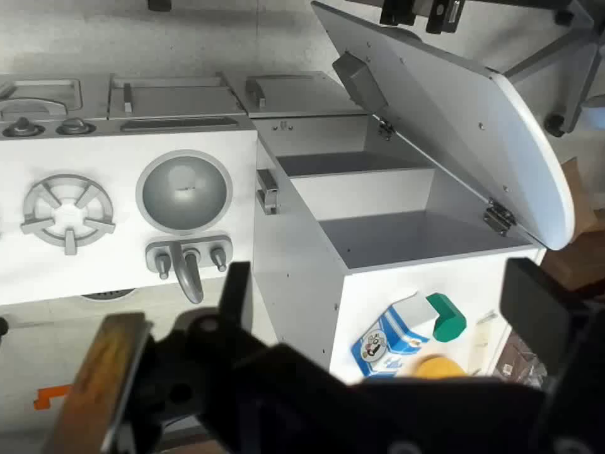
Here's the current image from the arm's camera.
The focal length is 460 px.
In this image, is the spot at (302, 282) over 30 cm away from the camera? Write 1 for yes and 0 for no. 1
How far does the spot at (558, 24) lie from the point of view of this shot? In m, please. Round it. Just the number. 1.42
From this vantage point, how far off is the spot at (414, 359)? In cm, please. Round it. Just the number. 60
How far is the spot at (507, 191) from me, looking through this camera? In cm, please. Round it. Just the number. 55
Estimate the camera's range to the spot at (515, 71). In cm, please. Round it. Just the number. 137
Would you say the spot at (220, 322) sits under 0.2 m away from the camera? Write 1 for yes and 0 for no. 1
